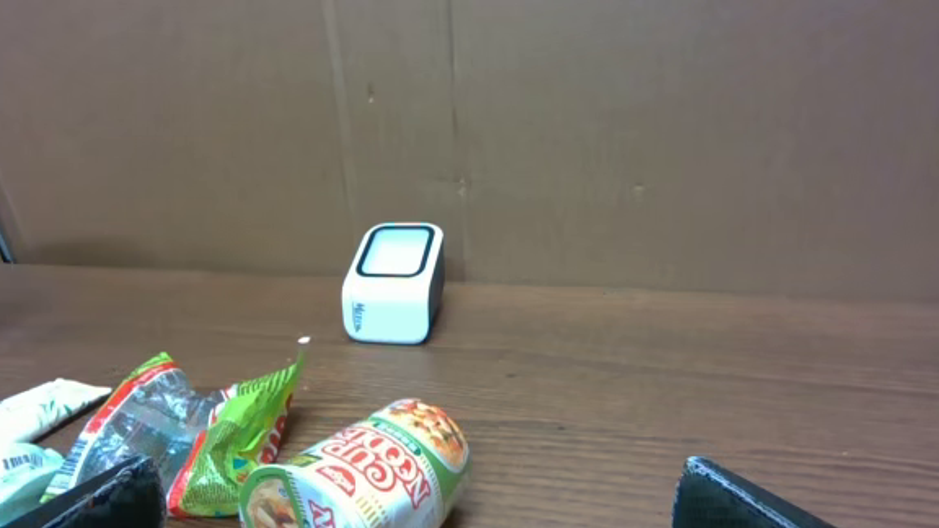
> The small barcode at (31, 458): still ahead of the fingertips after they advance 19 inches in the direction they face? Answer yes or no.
No.
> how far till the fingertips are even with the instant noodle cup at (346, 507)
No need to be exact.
4 inches.
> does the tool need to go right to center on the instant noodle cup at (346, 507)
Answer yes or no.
No.
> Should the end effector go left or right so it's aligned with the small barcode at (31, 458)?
Left.
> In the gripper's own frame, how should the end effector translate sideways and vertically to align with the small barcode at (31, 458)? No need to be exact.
Left 10 inches and down 7 inches.
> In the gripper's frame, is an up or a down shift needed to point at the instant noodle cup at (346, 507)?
Down.
